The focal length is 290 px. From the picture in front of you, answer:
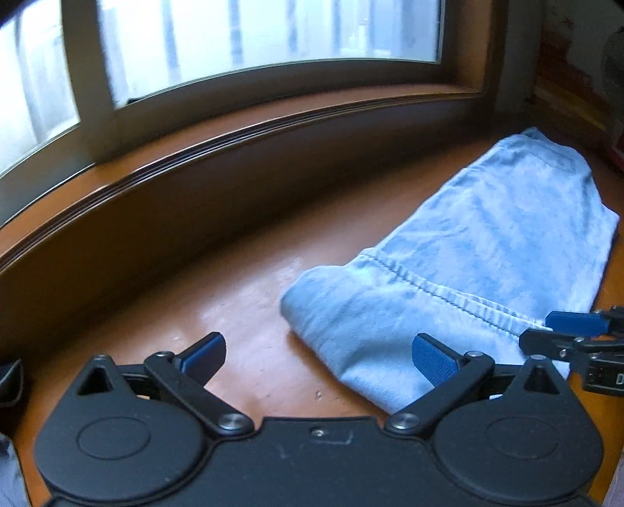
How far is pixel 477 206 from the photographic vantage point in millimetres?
302

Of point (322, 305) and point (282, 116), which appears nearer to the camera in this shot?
point (322, 305)

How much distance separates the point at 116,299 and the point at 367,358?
8.58 inches

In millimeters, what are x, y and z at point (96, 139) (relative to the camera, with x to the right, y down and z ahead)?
(-229, -132, 208)

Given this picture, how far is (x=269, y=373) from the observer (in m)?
0.178

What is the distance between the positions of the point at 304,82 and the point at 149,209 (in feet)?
0.917

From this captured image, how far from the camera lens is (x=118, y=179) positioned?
0.174 meters

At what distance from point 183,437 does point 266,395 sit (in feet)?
0.405

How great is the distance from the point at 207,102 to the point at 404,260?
0.272 meters

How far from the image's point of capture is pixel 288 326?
0.675 feet

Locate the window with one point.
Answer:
[254,43]

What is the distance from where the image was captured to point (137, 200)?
0.187 meters

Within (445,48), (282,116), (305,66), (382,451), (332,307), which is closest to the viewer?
(382,451)

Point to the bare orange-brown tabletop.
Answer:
[234, 304]

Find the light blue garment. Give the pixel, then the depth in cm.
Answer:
[488, 250], 24.9 cm

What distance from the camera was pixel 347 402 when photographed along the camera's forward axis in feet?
0.542

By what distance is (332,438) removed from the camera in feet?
0.182

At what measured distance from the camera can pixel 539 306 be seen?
20.3 cm

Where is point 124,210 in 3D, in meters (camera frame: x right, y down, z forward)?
(-0.151, -0.045, 0.184)

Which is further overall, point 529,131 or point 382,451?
point 529,131
